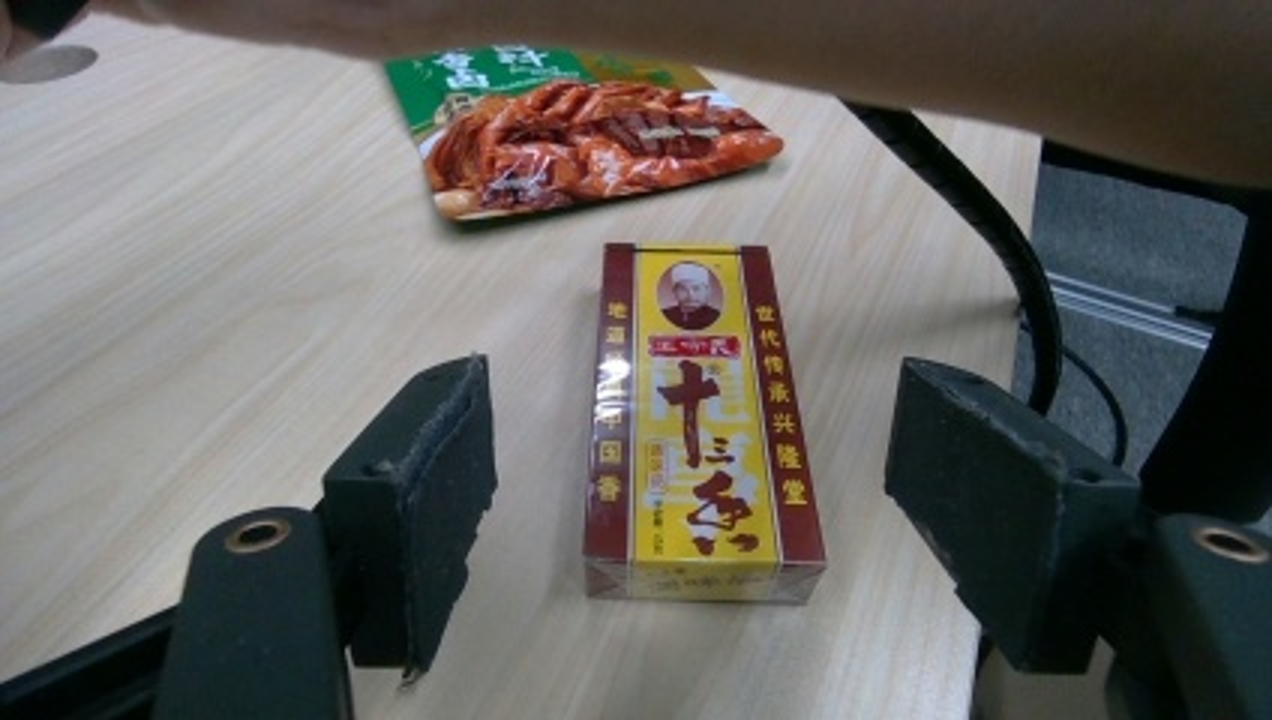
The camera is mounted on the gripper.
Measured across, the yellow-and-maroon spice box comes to 2 inches.
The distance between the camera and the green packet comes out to 12 inches.
